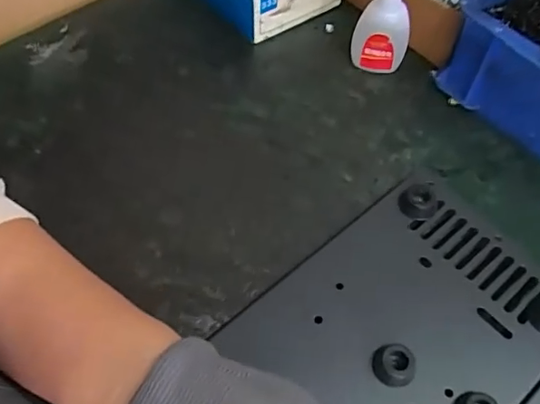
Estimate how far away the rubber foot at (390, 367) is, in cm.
31.0
